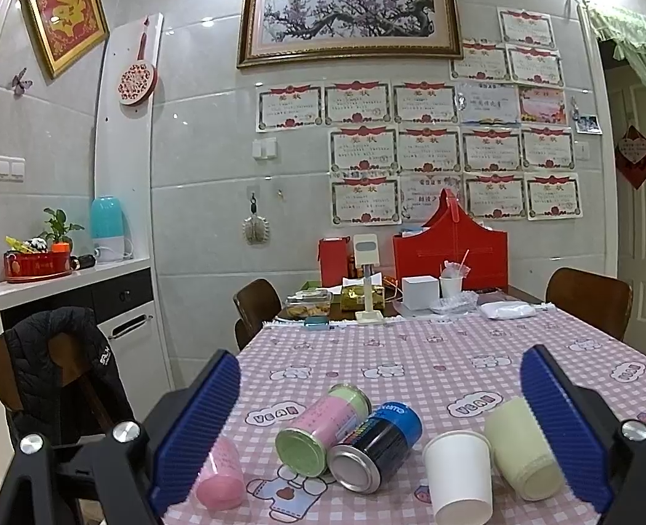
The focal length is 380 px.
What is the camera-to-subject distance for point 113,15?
58.85 inches

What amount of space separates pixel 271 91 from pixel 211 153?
364 mm

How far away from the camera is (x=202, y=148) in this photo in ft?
5.034

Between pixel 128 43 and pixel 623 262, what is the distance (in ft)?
10.585

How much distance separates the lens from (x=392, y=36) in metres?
1.374

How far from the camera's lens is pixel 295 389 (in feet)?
2.049

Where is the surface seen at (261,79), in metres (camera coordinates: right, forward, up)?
(-0.281, 1.471, 0.767)

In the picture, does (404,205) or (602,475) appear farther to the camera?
(404,205)

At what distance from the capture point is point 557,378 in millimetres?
84

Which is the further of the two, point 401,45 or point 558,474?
point 401,45

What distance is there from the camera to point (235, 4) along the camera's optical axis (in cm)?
144.0

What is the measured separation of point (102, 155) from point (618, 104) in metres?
3.063

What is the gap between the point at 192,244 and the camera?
1586mm

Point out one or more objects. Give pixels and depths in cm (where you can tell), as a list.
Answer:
- pink-and-green can [323, 428]: 39.5 cm
- black jacket [33, 359]
- cream cup [520, 449]: 29.5 cm
- dark blue can [376, 446]: 35.1 cm
- small pink cup [220, 474]: 32.7 cm
- white paper cup [460, 480]: 28.2 cm

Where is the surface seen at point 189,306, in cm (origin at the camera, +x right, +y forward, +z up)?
(-59.8, 161.9, -19.5)

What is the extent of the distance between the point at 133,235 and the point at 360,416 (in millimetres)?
1501

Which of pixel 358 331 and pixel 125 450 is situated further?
pixel 358 331

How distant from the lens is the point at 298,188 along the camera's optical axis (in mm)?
1507
